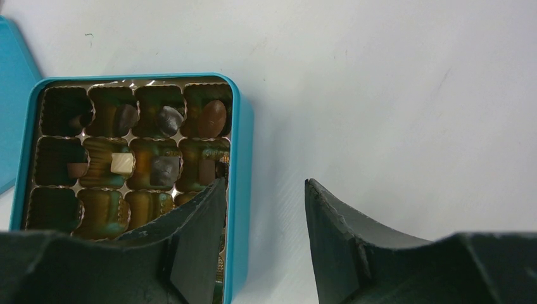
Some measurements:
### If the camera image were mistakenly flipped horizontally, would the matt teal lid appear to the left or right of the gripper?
Right

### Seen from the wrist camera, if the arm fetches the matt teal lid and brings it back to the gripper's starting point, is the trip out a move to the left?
Yes

